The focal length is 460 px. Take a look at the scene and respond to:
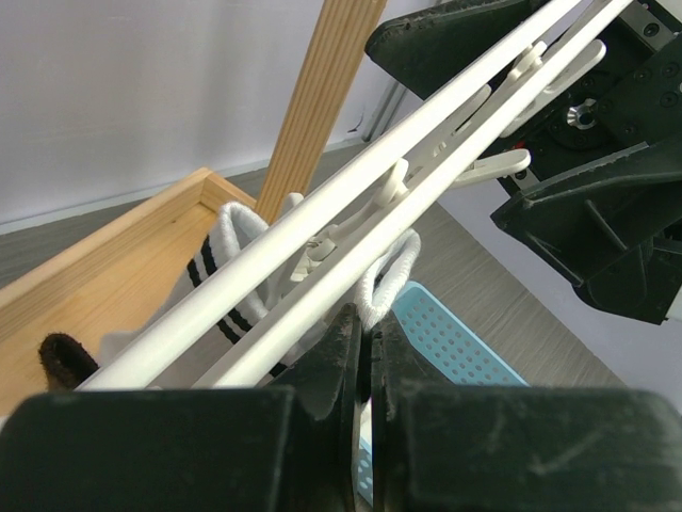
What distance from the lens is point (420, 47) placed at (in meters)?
0.178

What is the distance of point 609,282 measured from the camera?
25.9 centimetres

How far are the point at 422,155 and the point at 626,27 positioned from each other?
142 mm

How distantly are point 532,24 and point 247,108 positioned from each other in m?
0.561

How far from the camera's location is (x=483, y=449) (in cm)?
3.1

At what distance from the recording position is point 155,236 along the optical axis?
1.827 ft

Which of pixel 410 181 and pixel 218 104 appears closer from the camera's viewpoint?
pixel 410 181

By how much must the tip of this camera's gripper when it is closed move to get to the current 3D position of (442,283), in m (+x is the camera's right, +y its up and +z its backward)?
(0.152, -0.024, -0.560)

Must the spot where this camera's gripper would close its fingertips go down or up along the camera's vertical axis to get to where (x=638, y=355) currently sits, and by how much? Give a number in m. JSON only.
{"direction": "down", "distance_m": 0.144}

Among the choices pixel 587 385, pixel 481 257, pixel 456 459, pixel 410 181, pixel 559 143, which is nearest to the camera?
pixel 456 459

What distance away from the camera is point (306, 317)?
0.099 meters

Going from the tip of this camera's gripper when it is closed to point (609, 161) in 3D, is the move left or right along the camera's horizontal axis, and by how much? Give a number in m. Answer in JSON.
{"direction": "right", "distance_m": 0.082}

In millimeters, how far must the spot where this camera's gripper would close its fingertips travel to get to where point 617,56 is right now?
164

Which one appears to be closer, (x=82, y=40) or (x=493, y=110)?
(x=493, y=110)

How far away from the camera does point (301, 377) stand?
86 millimetres

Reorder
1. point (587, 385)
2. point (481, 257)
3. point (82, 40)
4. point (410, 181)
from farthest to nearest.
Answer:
point (481, 257) → point (587, 385) → point (82, 40) → point (410, 181)

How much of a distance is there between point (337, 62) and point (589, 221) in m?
0.308

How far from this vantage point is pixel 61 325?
17.70 inches

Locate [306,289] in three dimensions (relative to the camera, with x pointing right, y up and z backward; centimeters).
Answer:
(-0.7, -0.7, -10.2)

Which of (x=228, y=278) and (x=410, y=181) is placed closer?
(x=228, y=278)

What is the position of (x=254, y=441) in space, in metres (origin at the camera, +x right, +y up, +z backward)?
(-0.006, -0.013, -0.032)

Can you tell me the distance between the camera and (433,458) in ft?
0.101

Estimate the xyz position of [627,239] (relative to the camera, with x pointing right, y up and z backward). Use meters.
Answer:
(0.113, 0.007, -0.174)

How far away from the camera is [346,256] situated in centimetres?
10.5

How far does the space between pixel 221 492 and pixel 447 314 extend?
1.754ft

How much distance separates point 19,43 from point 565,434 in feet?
1.681

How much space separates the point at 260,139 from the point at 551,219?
0.618 meters
